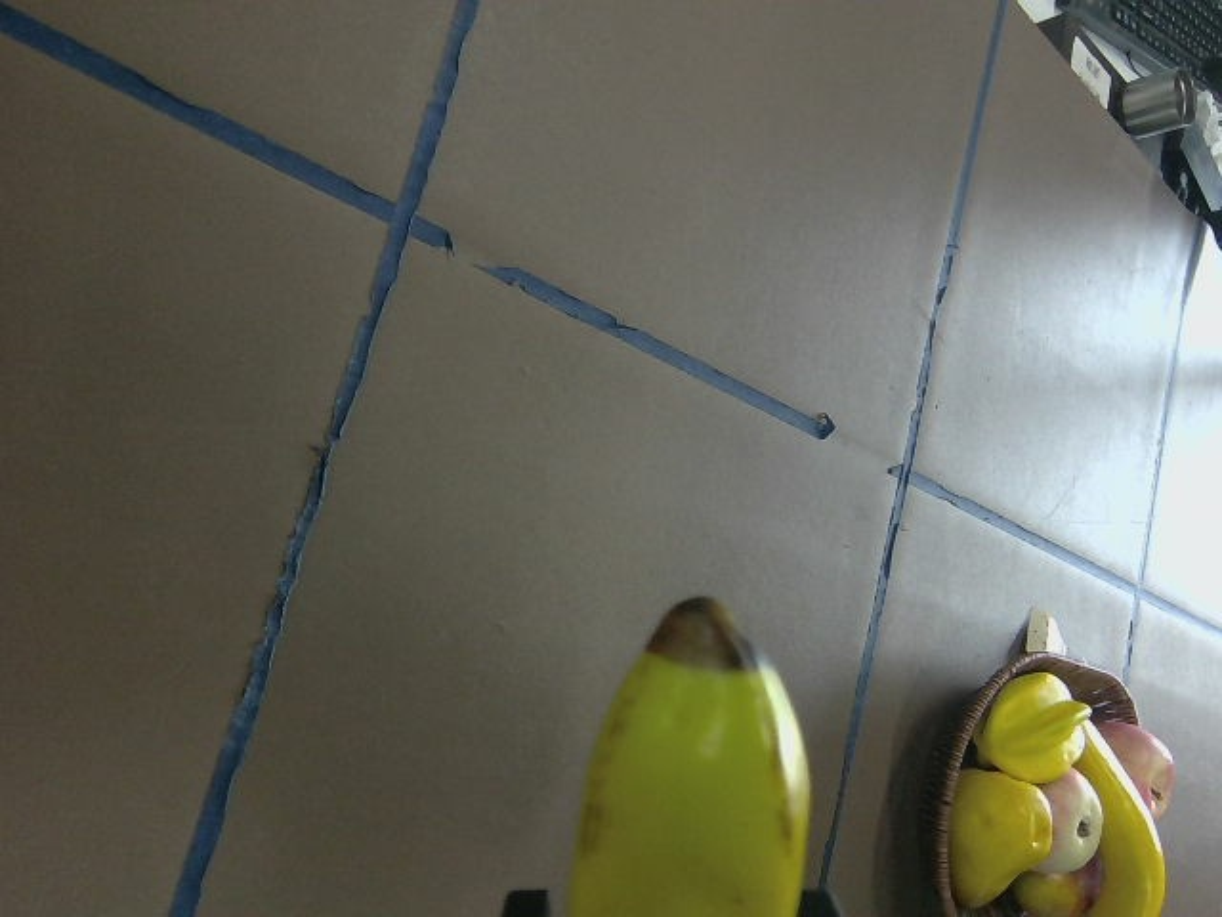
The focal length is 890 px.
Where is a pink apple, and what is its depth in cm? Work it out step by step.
Pixel: (1148, 763)
Edge pixels: (1122, 722), (1169, 797)
Size in the image = sqrt((1169 - 1122)^2 + (797 - 722)^2) = 89 px
True size: about 6.6 cm
Distance = focal length * true size / size in the image = 890 * 6.6 / 89 = 66.0 cm
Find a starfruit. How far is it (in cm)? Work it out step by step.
Pixel: (1033, 736)
Edge pixels: (993, 705), (1079, 752)
Size in the image = sqrt((1079 - 993)^2 + (752 - 705)^2) = 98 px
True size: about 7.2 cm
Distance = focal length * true size / size in the image = 890 * 7.2 / 98 = 65.4 cm
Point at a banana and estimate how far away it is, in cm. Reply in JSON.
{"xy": [697, 782], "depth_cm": 23.6}
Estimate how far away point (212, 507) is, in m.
0.347
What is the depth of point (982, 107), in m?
0.675
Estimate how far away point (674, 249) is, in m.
0.490
